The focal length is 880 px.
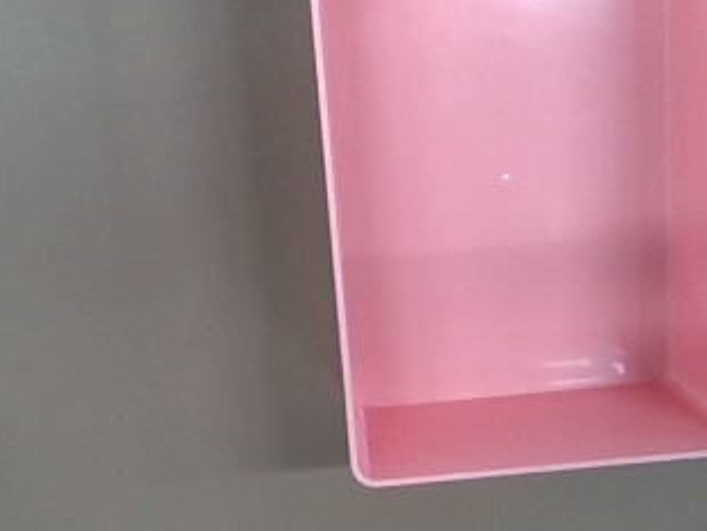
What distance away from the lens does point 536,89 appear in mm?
585

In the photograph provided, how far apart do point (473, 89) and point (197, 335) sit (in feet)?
0.806

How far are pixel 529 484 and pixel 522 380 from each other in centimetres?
7.7

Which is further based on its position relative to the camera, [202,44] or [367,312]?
[367,312]

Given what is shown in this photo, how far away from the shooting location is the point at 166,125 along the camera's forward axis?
0.566 metres

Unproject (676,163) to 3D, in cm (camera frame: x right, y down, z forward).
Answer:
(20.7, -6.6, 59.6)

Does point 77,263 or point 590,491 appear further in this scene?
point 590,491

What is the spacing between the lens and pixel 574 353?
62.4 centimetres

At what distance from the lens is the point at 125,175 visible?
569mm

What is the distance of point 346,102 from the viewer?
1.885 ft

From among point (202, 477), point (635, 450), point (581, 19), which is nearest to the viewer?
point (635, 450)

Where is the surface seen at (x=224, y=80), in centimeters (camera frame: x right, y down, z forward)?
(-8.5, -12.0, 56.4)

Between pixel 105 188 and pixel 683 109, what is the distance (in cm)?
37.6

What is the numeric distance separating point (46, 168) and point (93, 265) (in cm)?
7.2

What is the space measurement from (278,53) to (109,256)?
0.176 metres

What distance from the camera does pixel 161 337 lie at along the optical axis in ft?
1.946

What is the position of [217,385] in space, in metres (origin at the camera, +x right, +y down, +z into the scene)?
(-0.095, 0.084, 0.604)

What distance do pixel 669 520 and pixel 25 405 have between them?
1.529 feet

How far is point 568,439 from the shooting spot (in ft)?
1.848

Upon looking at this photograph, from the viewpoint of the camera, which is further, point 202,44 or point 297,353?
point 297,353

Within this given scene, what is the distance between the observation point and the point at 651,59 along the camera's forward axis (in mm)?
588

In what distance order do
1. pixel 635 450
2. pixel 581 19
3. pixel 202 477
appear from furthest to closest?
1. pixel 202 477
2. pixel 581 19
3. pixel 635 450

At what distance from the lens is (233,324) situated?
596 mm
